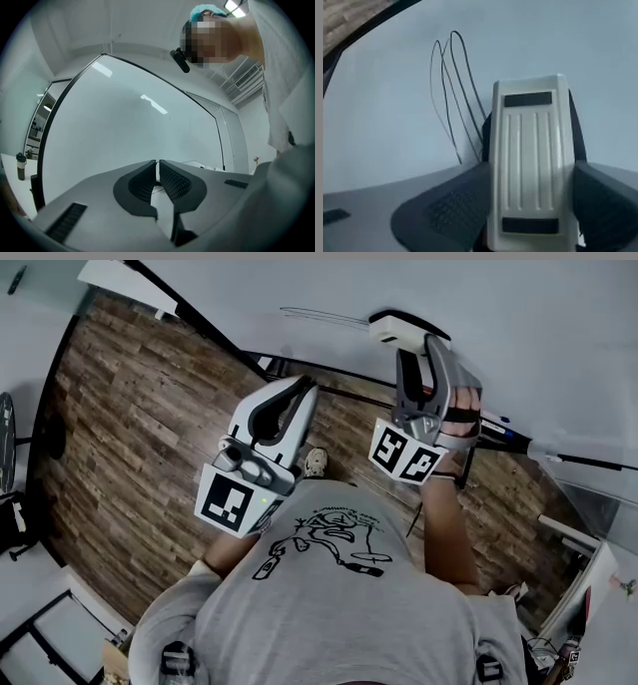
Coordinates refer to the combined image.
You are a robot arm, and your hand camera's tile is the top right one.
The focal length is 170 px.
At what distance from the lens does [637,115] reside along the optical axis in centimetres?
9.8

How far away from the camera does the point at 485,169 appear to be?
10.1 cm

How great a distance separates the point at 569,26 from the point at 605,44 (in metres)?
0.047

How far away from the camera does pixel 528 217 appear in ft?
0.305

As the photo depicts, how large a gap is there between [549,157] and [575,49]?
115 mm

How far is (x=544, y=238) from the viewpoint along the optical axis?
0.087m

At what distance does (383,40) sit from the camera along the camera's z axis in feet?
0.998

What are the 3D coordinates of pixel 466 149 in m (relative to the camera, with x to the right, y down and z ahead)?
(-0.012, 0.020, 0.154)

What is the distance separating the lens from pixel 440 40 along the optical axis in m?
0.227

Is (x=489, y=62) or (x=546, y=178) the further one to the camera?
(x=489, y=62)

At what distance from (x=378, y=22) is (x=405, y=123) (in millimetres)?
329

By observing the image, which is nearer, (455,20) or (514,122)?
(514,122)

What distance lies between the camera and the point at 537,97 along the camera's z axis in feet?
0.325

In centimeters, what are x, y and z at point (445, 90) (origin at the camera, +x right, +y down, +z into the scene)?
(-3.8, -3.7, 18.8)

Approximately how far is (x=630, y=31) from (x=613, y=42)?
0.090 feet

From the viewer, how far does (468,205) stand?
84 millimetres

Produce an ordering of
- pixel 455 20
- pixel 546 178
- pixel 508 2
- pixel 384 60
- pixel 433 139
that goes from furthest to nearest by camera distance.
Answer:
1. pixel 384 60
2. pixel 455 20
3. pixel 508 2
4. pixel 433 139
5. pixel 546 178
